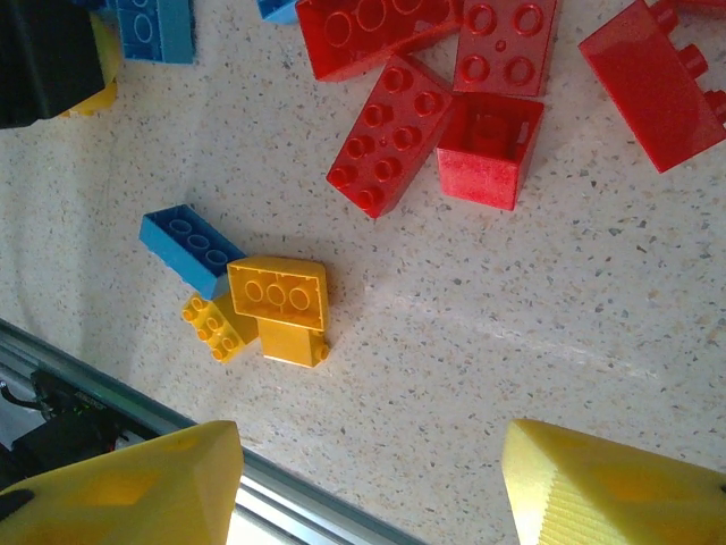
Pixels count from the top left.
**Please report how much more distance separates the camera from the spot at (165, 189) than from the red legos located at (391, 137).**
4.3in

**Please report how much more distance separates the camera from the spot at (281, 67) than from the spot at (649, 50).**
3.7in

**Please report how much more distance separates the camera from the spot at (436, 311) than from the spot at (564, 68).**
2.5in

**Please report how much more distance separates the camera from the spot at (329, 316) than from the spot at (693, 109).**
5.3in

